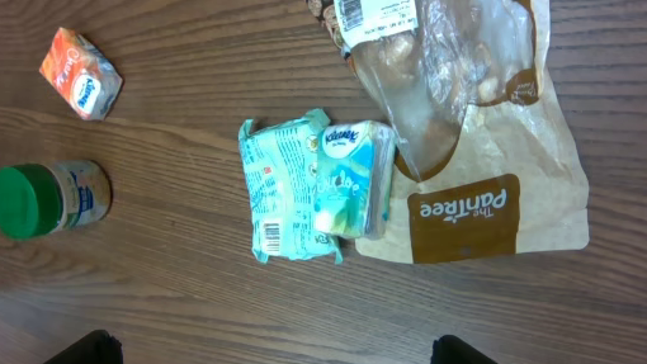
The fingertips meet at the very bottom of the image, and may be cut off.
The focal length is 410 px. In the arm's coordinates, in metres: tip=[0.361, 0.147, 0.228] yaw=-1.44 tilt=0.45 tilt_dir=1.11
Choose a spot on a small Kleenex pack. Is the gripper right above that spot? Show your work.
Small Kleenex pack: at (350, 179)
Spot straight below the gripper: (395, 206)
Gap right in the picture: about -0.027 m
Gap up in the picture: about 0.019 m
Picture right, in the arm's axes = (cos(yaw), sin(yaw)) = (cos(-1.44), sin(-1.44)) = (0.130, -0.991)
Picture up, in the arm's axes = (-sin(yaw), cos(yaw)) = (0.991, 0.130)
Move = gap right * picture right + gap up * picture up = -0.027 * (0.130, -0.991) + 0.019 * (0.991, 0.130) = (0.015, 0.029) m
New position = tip + move = (0.361, 0.147) + (0.015, 0.029) = (0.376, 0.176) m
Length of the move = sqrt(0.015^2 + 0.029^2) = 0.033 m
Lined up (within 0.02 m)? 0.033 >= 0.02, so no
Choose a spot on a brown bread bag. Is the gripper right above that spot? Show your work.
Brown bread bag: at (478, 142)
Spot straight below the gripper: (395, 206)
Gap right in the picture: about 0.048 m
Gap up in the picture: about 0.043 m
Picture right, in the arm's axes = (cos(yaw), sin(yaw)) = (cos(-1.44), sin(-1.44)) = (0.130, -0.991)
Picture up, in the arm's axes = (-sin(yaw), cos(yaw)) = (0.991, 0.130)
Move = gap right * picture right + gap up * picture up = 0.048 * (0.130, -0.991) + 0.043 * (0.991, 0.130) = (0.049, -0.042) m
New position = tip + move = (0.361, 0.147) + (0.049, -0.042) = (0.410, 0.105) m
Length of the move = sqrt(0.049^2 + (-0.042)^2) = 0.065 m
Lined up (within 0.02 m)? 0.065 >= 0.02, so no
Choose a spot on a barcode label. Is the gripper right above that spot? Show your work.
Barcode label: at (374, 6)
Spot straight below the gripper: (395, 206)
Gap right in the picture: about -0.019 m
Gap up in the picture: about 0.127 m
Picture right, in the arm's axes = (cos(yaw), sin(yaw)) = (cos(-1.44), sin(-1.44)) = (0.130, -0.991)
Picture up, in the arm's axes = (-sin(yaw), cos(yaw)) = (0.991, 0.130)
Move = gap right * picture right + gap up * picture up = -0.019 * (0.130, -0.991) + 0.127 * (0.991, 0.130) = (0.123, 0.035) m
New position = tip + move = (0.361, 0.147) + (0.123, 0.035) = (0.484, 0.182) m
Length of the move = sqrt(0.123^2 + 0.035^2) = 0.128 m
Lined up (within 0.02 m)? 0.128 >= 0.02, so no
